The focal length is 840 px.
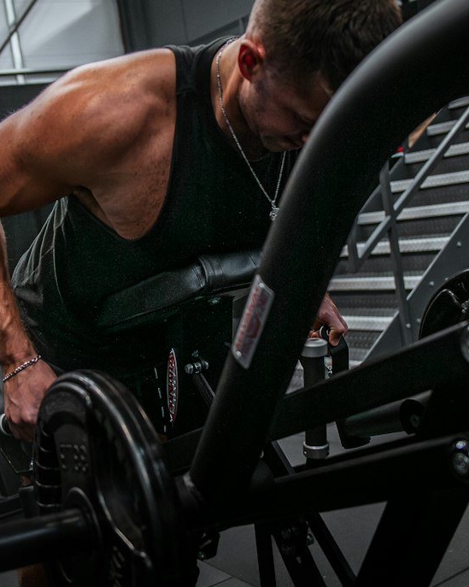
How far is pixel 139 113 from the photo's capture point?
1441mm

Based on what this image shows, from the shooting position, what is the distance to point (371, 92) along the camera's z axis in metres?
0.79

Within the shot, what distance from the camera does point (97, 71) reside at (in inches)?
58.5

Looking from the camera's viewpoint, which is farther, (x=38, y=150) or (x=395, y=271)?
(x=395, y=271)

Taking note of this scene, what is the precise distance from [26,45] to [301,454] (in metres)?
8.57

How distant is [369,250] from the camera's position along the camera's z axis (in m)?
4.36

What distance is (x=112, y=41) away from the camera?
1120 cm

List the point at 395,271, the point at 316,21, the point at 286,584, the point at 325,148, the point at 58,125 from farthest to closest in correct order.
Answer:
the point at 395,271, the point at 286,584, the point at 58,125, the point at 316,21, the point at 325,148

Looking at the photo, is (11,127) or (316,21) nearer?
(316,21)

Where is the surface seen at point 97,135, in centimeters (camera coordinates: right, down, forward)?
(-23, -27, 143)

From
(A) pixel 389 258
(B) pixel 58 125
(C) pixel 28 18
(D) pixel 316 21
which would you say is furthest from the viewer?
(C) pixel 28 18

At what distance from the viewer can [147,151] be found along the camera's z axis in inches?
57.8

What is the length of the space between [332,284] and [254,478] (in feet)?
13.4

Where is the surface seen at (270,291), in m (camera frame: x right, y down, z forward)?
(0.04, 0.00, 0.90)

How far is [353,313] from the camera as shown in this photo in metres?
4.69

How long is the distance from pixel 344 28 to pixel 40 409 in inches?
26.5

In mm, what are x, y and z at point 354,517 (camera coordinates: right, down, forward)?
(388, 720, 2685)

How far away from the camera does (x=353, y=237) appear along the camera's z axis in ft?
16.8

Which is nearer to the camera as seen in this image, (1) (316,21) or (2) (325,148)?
(2) (325,148)

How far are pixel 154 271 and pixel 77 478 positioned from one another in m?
0.59

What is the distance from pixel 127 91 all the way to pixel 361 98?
2.41 feet

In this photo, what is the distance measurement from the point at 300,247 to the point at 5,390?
0.77 meters

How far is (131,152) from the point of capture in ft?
4.80
